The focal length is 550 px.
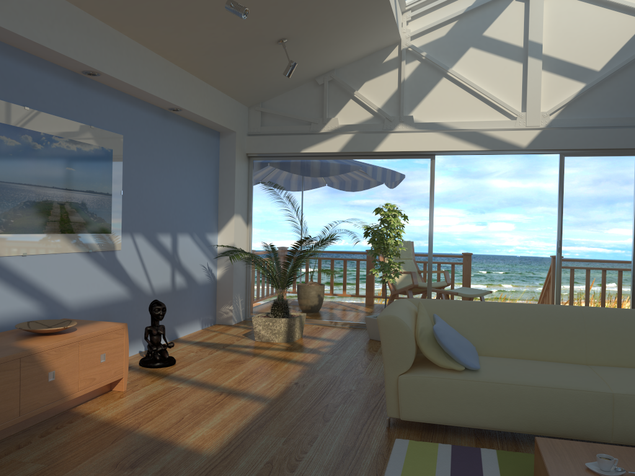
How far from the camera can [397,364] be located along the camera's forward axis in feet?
10.1

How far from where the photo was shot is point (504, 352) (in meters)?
3.50

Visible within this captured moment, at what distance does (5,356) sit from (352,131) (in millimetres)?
4426

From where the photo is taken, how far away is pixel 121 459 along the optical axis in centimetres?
262

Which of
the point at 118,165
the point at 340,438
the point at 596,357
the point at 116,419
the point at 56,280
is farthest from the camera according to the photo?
the point at 118,165

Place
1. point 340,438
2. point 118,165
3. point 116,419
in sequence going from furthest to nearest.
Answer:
1. point 118,165
2. point 116,419
3. point 340,438

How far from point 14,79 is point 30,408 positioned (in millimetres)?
1977

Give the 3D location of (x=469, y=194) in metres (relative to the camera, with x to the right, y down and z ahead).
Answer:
(3.40, -0.98, 12.32)

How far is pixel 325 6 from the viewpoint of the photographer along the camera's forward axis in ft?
15.7

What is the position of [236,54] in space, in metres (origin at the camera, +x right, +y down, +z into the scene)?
(-0.75, -1.70, 5.11)

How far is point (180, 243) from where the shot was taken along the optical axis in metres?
5.46

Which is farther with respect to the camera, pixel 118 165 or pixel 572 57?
pixel 572 57

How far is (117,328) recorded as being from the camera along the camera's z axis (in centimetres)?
360

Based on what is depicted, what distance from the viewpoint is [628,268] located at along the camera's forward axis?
558cm

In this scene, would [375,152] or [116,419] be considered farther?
[375,152]

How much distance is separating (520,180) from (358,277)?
23.5 feet

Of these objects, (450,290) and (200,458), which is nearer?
(200,458)

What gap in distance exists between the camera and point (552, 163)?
11.8 m

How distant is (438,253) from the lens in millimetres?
12441

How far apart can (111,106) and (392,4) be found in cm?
279

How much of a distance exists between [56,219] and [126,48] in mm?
1406

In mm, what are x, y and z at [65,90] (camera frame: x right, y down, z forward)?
(-1756, -1026, 3830)

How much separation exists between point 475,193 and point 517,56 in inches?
262
